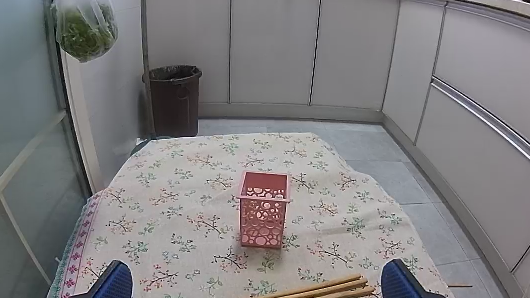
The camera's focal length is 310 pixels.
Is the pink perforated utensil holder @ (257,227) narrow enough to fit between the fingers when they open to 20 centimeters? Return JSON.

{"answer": true}

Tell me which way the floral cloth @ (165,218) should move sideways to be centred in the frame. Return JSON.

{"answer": "right"}

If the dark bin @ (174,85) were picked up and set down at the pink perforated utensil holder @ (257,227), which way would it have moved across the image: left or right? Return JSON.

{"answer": "right"}

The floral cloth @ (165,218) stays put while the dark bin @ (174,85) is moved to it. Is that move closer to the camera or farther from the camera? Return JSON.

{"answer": "closer"}

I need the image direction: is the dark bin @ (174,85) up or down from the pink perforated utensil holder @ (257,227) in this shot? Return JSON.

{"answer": "up"}

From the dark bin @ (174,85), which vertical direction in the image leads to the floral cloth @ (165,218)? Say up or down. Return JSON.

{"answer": "down"}

